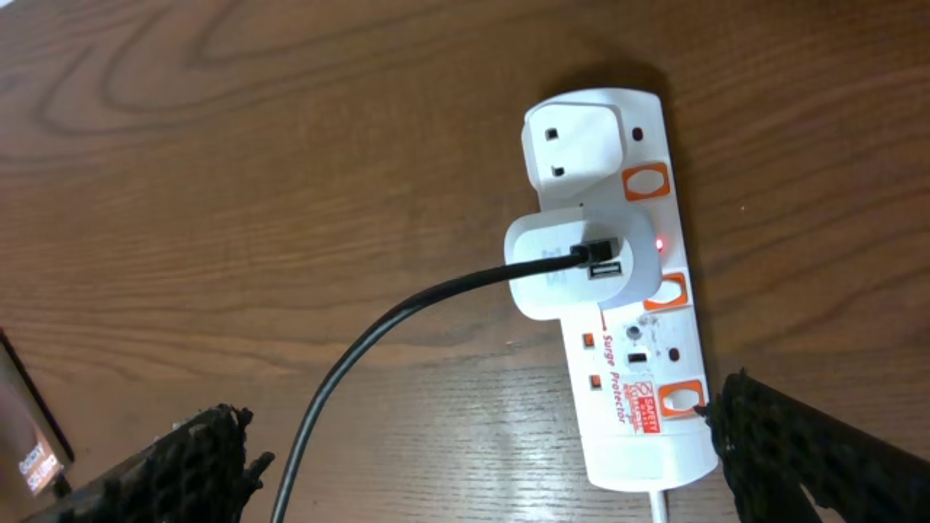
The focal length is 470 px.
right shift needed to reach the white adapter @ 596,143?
yes
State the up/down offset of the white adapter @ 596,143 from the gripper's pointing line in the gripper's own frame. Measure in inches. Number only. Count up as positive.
1.1
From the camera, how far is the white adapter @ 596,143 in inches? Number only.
9.0
